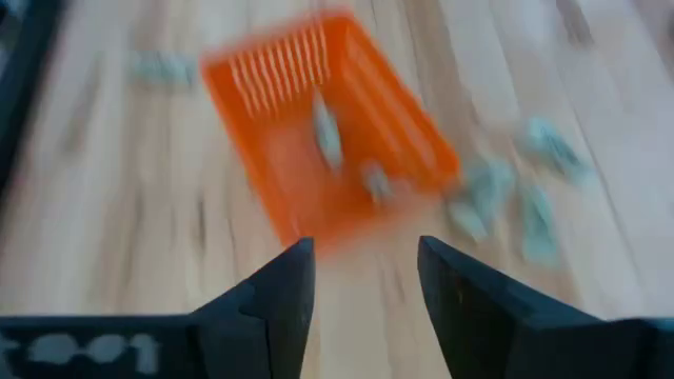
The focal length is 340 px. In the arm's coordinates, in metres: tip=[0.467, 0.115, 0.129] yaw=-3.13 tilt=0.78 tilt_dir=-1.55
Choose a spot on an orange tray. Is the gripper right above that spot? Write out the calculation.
Orange tray: at (314, 56)
Spot straight below the gripper: (359, 303)
Error right in the picture ~ -0.031 m
Error up in the picture ~ 0.178 m
Picture right, in the arm's axes = (cos(yaw), sin(yaw)) = (cos(-3.13), sin(-3.13)) = (-1.000, -0.012)
Picture up, in the arm's axes = (-sin(yaw), cos(yaw)) = (0.012, -1.000)
Move = error right * picture right + error up * picture up = -0.031 * (-1.000, -0.012) + 0.178 * (0.012, -1.000) = (0.033, -0.178) m
Goal = tip + move = (0.467, 0.115) + (0.033, -0.178) = (0.500, -0.063) m
Length of the move = sqrt(0.033**2 + (-0.178)**2) = 0.181 m
Lined up (within 0.02 m)? 0.181 >= 0.02, so no
